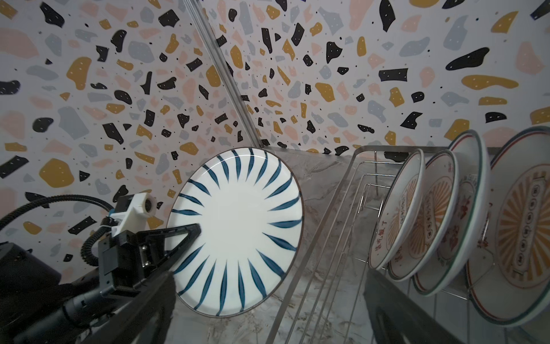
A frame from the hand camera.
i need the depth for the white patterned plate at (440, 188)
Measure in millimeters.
approximately 217mm
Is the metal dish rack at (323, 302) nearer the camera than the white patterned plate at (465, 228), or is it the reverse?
the white patterned plate
